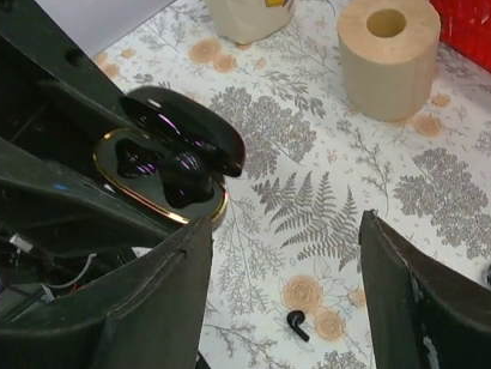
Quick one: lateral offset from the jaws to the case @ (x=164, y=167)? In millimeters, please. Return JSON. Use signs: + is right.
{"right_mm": -44}

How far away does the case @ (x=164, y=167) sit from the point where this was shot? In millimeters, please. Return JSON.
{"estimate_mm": 168}

